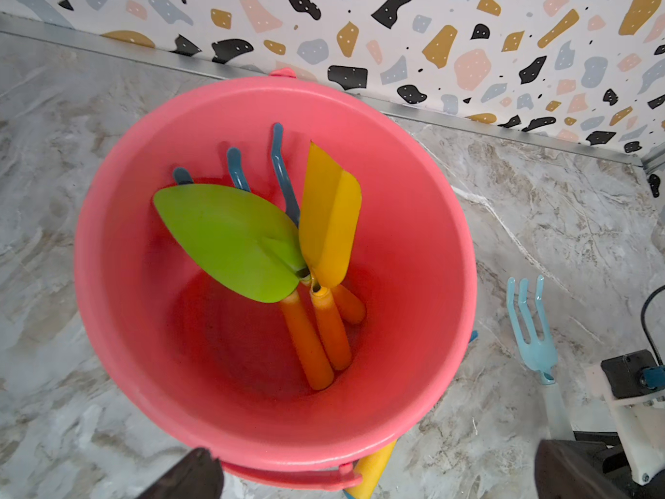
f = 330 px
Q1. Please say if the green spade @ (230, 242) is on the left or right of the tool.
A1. left

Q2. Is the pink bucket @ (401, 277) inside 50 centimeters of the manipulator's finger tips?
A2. yep

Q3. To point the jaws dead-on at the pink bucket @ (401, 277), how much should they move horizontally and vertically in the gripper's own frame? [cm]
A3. 2.0 centimeters right, 3.8 centimeters down

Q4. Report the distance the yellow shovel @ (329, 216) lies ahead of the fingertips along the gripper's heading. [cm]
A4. around 13.9 centimeters

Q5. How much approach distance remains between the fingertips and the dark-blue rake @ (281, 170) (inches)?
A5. around 7.2 inches

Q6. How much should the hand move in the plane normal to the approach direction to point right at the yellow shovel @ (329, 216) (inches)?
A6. 1.2 inches left, 1.1 inches up

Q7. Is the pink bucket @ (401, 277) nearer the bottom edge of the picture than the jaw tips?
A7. nope

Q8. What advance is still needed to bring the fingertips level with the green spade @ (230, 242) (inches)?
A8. around 5.2 inches

